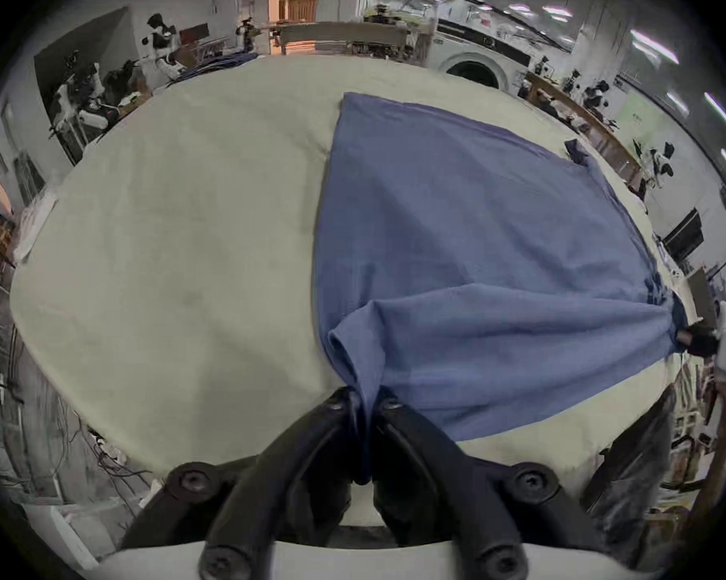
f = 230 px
Not the pixel distance, the real one: how far is the point at column 347, row 118 from the point at column 347, row 158? In cm, please. 9.0
Any idea how far the point at column 418, row 260 is from the point at column 381, row 234? In cm, please. 3.1
If you measured from the camera, would the point at column 347, row 118 or the point at column 418, row 260 be closer? point at column 418, row 260
Quick one: the point at column 266, row 141 nearer the lens than the point at column 381, row 234? (Y/N) N
does the point at column 347, row 158 sit closer to the lens than the point at column 337, row 115 does
(Y/N) Y
Is the point at column 202, row 177 out past 30 cm from the camera? (Y/N) N
